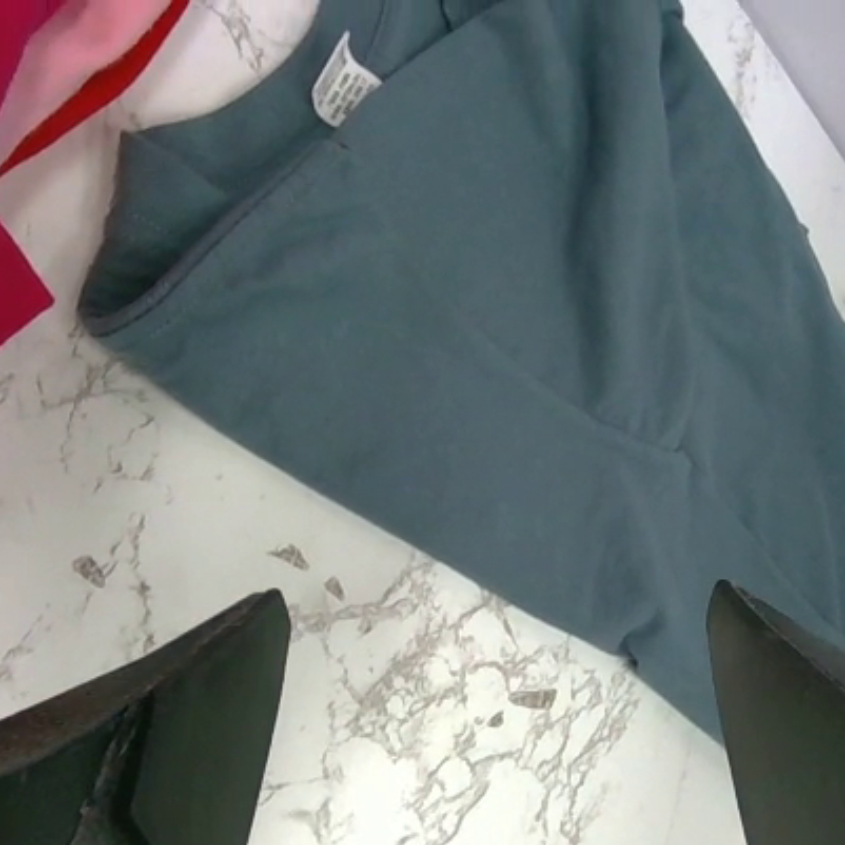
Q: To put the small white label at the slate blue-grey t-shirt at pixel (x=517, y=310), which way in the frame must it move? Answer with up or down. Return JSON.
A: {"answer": "down"}
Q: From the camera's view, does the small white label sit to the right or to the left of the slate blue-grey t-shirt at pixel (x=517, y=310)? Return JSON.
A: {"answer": "left"}
